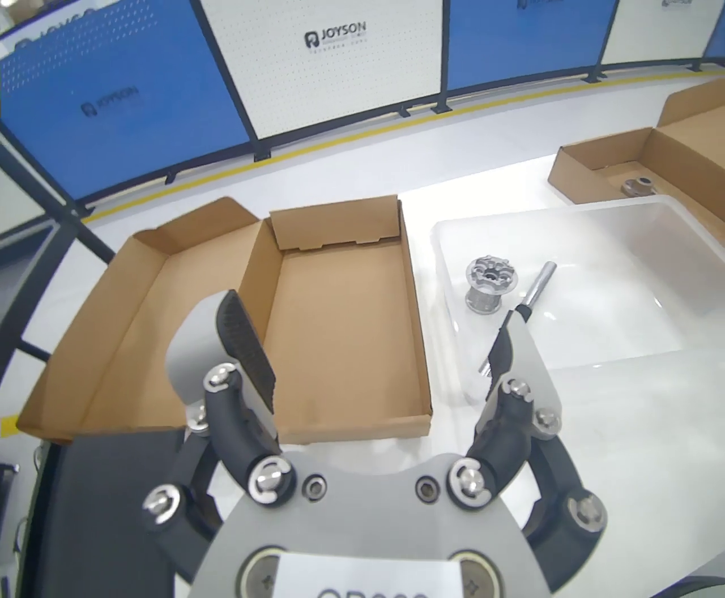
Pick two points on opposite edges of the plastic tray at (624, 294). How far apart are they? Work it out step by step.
True size ≈ 18.7 cm
Edge pixels: (568, 206), (602, 364)
Size in the image = √((602 - 568)² + (364 - 206)²) = 162 px
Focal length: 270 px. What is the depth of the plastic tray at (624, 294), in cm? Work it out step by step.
Depth = focal length × true size / size in the image = 270 × 18.7 / 162 = 31.2 cm
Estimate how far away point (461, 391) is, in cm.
29.9
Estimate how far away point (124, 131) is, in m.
1.376
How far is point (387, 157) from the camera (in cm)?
154.9
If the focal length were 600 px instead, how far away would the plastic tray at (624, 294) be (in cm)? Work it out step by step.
Depth = focal length × true size / size in the image = 600 × 18.7 / 162 = 69.3 cm
